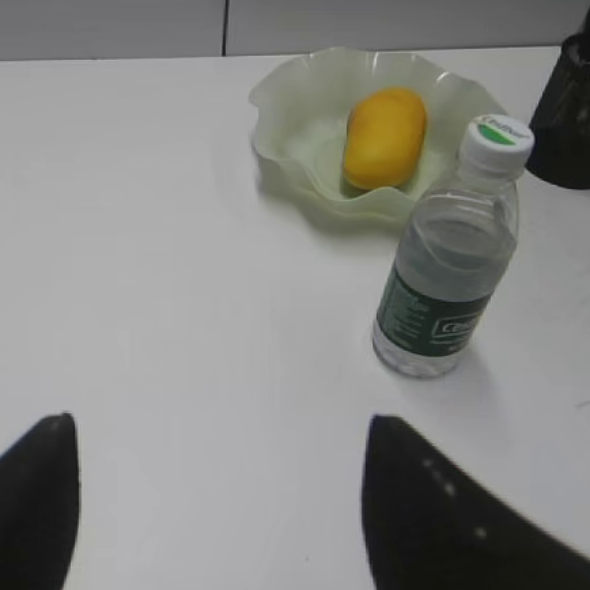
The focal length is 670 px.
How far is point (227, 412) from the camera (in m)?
0.407
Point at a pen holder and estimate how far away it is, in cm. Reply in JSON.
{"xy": [585, 97], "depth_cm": 51.9}
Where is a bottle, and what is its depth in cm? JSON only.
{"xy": [449, 268], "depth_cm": 35.8}
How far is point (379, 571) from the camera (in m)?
0.110
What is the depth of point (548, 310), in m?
0.473
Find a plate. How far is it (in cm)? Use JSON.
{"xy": [292, 105], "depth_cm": 59.1}
